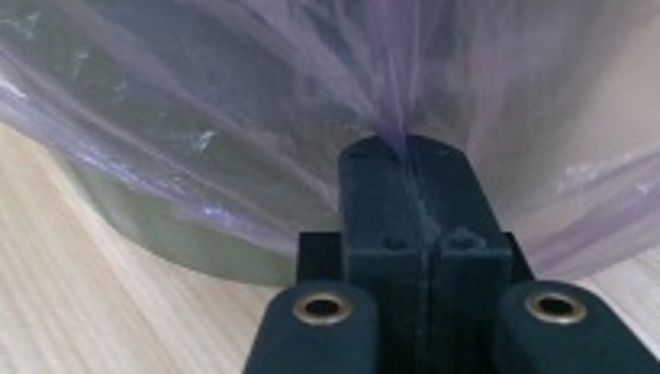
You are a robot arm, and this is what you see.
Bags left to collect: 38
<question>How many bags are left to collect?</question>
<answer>There are 38 bags left to collect.</answer>
<question>Are the camera and the surface at column 220, row 356 less than 210 millimetres apart? (Y/N)</question>
<answer>Y</answer>
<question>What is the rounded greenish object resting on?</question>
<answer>A light wooden-looking surface</answer>
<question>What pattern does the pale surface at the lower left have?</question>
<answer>It has a light wood-grain pattern.</answer>
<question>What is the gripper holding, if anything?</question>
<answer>A thin purple plastic bag</answer>
